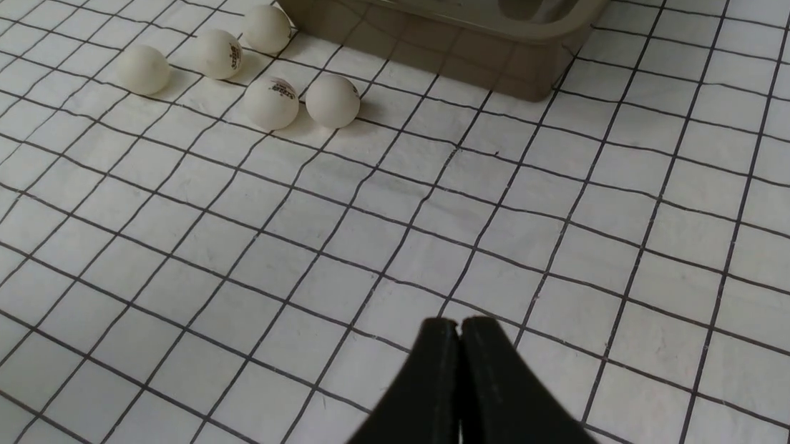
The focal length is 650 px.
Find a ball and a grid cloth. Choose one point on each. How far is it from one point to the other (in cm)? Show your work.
Ball: at (332, 96), depth ≈ 48.6 cm
Grid cloth: at (214, 262), depth ≈ 44.4 cm
Offset in the image plane ≈ 14.2 cm
Depth offset = 48.6 − 44.4 = 4.2 cm
Distance = √(offset in the image plane² + depth offset²) = √(14.2² + 4.2²) = 14.8 cm
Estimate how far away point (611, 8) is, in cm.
56.3
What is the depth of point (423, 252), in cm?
42.9
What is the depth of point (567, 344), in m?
0.376
